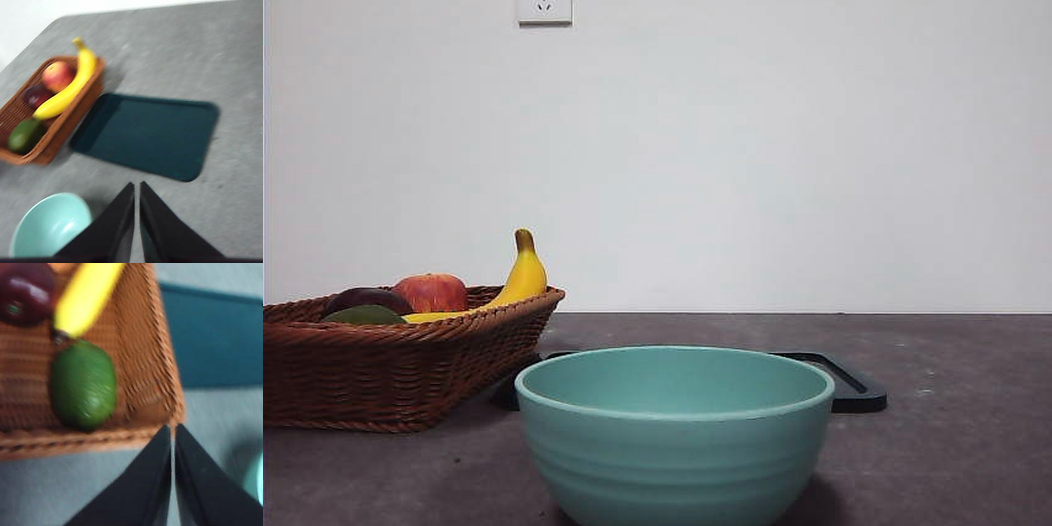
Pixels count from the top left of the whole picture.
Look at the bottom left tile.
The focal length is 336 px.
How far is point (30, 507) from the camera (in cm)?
27.2
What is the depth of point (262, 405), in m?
0.454
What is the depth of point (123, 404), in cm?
34.8
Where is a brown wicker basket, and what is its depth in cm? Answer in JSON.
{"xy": [154, 353], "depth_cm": 34.4}
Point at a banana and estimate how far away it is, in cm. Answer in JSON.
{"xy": [97, 266], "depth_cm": 35.7}
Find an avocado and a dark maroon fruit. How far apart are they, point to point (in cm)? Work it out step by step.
Avocado: at (83, 385), depth ≈ 27.9 cm
Dark maroon fruit: at (21, 290), depth ≈ 29.4 cm
Difference across the image ≈ 10.0 cm
Depth difference = 29.4 - 27.9 = 1.5 cm
Straight-line distance = sqrt(difference across the image^2 + depth difference^2) = sqrt(10.0^2 + 1.5^2) = 10.1 cm
